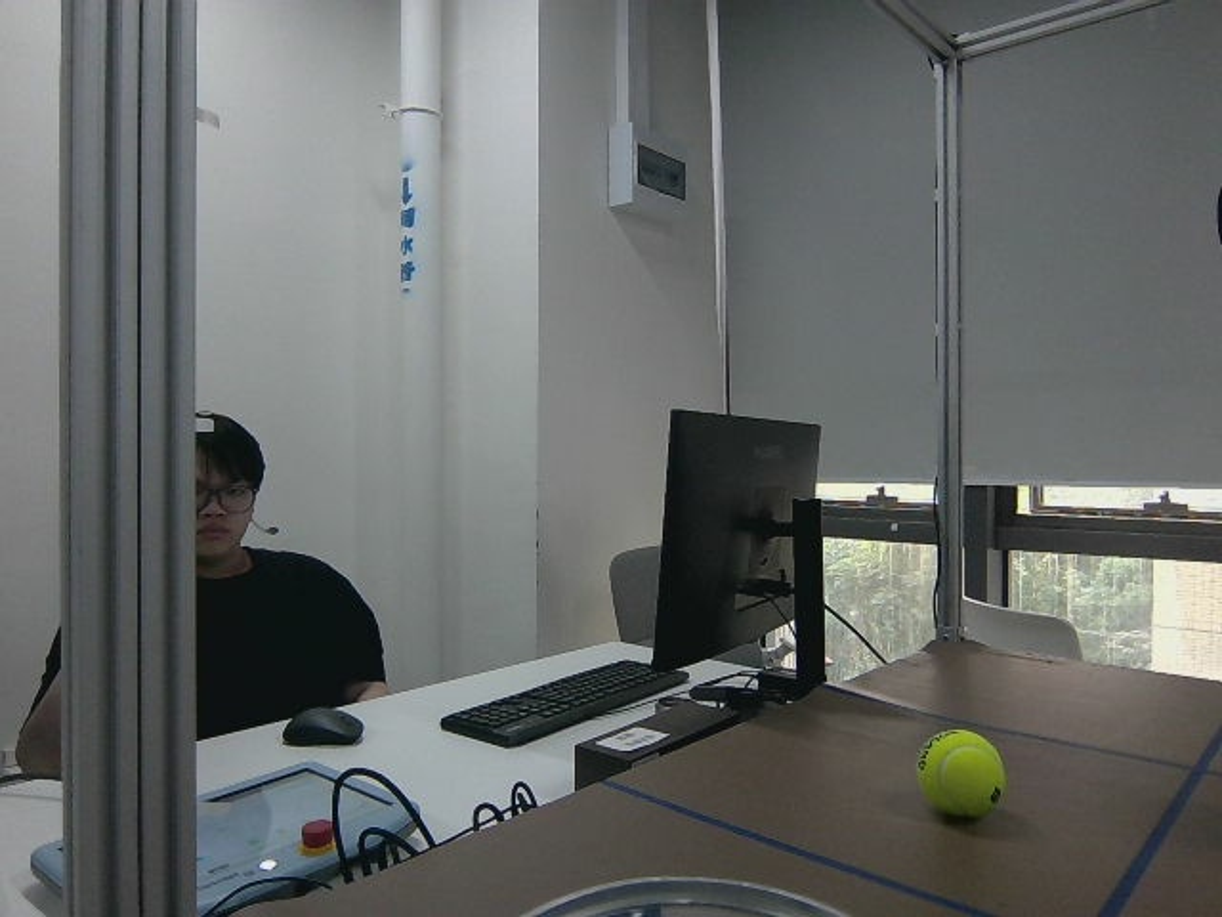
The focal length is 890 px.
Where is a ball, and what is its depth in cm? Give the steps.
Pixel: (961, 772)
Opposite edges: (961, 730), (961, 816)
Span in the image = 816 − 730 = 86 px
Real span ≈ 6.6 cm
Depth = focal length × real span / span in the image = 890 × 6.6 / 86 = 68.3 cm
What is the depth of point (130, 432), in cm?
48.0
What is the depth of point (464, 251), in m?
2.699
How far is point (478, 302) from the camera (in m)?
2.663
